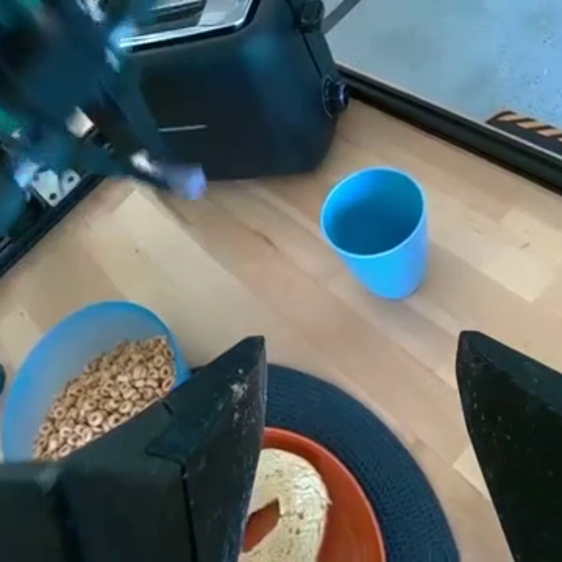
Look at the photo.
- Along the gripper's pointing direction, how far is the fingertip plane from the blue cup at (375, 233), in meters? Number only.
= 0.325
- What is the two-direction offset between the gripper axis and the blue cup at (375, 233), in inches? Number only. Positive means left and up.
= [-1.9, -2.4]
